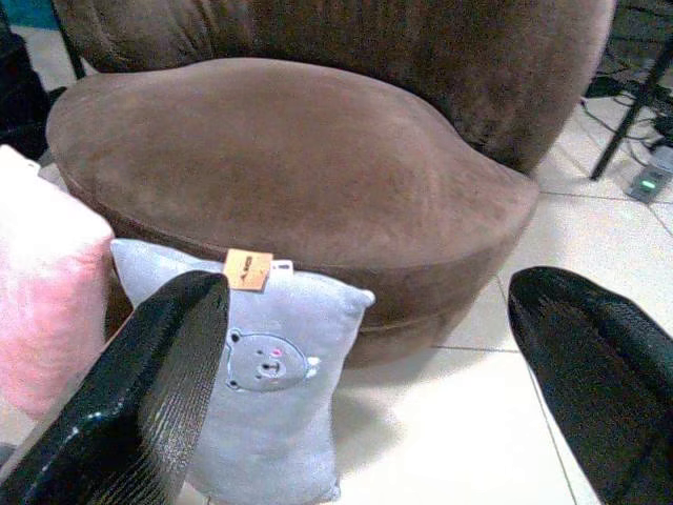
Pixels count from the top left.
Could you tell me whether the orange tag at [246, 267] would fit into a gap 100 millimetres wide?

Yes

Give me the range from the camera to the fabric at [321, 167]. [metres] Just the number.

0.577

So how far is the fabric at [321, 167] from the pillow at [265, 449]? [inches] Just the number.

14.3

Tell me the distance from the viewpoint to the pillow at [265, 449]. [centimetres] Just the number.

52.1

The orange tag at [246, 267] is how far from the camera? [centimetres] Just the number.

45.4

